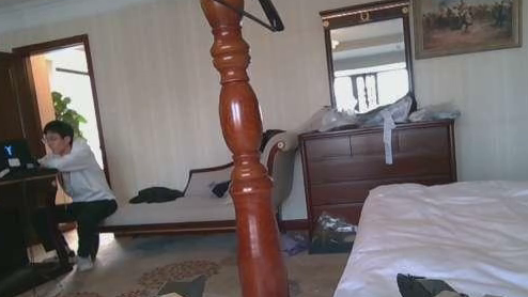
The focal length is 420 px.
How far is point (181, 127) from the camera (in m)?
4.167
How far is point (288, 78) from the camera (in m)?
3.832
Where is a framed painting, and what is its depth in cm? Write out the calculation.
Pixel: (466, 14)
Opposite edges: (413, 19), (520, 6)
Size in the image = √((520 - 413)² + (19 - 6)²) = 108 px
True size ≈ 81.4 cm
Distance = focal length × true size / size in the image = 420 × 81.4 / 108 = 316.6 cm
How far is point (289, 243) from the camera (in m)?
3.311
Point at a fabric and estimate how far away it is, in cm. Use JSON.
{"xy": [83, 183], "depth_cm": 344.8}
